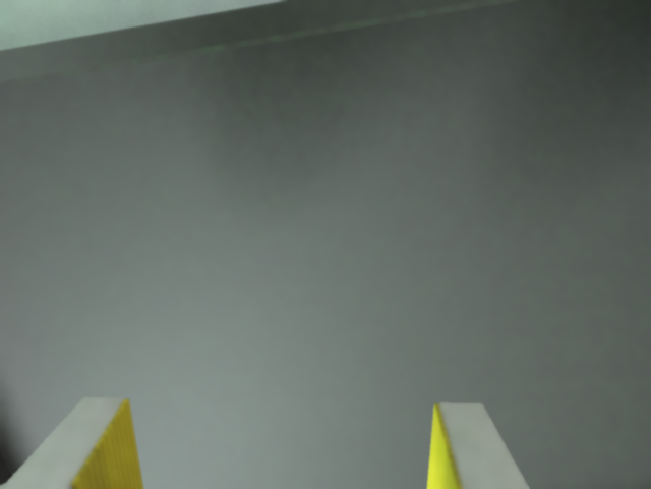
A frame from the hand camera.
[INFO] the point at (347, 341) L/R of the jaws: right
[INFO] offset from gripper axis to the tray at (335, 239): 0.01 m to the right and 0.02 m up
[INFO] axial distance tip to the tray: 0.06 m
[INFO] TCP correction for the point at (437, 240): 0.04 m to the right and 0.02 m up
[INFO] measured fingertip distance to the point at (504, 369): 0.09 m
